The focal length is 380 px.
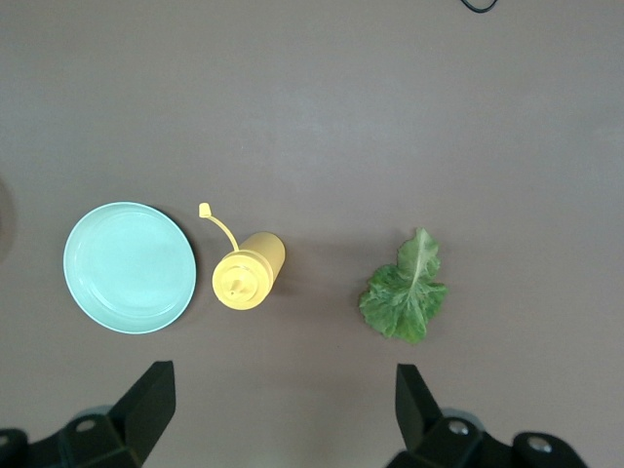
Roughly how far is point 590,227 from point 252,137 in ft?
1.650

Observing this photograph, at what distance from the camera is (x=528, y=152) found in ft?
1.727

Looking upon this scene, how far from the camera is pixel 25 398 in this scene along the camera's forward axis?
0.616 meters

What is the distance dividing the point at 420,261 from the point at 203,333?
1.142 feet

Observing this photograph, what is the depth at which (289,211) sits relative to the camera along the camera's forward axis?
1.812 feet

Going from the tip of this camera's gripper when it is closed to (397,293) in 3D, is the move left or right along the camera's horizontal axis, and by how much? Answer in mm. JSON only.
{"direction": "right", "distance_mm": 131}

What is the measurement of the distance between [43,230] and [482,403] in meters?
0.729

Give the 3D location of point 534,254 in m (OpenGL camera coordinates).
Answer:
(0.322, -0.028, -0.547)

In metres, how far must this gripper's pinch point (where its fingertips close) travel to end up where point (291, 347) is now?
0.436

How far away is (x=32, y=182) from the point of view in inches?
22.12

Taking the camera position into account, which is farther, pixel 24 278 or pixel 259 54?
pixel 24 278

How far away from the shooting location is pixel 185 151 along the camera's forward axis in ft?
1.791

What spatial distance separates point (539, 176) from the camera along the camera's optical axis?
53.0cm

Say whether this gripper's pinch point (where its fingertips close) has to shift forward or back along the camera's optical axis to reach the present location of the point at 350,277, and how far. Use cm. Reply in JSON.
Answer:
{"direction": "forward", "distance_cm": 40.0}

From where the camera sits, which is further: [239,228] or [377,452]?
[377,452]

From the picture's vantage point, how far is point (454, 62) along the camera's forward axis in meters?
0.513

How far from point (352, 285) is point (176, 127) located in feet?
1.130

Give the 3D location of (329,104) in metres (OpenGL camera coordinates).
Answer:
(0.020, 0.183, -0.528)

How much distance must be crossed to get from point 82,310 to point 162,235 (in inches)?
7.35

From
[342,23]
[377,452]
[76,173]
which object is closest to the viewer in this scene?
[342,23]

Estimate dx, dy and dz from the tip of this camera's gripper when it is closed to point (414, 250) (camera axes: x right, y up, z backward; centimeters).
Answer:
(15.4, 3.9, -37.4)

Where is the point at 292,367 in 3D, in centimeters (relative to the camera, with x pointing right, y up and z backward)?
(-3.5, -20.6, -58.9)

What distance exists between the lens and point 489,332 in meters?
0.568

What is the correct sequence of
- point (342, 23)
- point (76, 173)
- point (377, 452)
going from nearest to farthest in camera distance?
point (342, 23) → point (76, 173) → point (377, 452)

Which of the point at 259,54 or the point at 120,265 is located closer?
the point at 259,54

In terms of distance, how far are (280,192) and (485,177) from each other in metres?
0.293

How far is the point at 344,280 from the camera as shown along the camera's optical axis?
56.5 cm
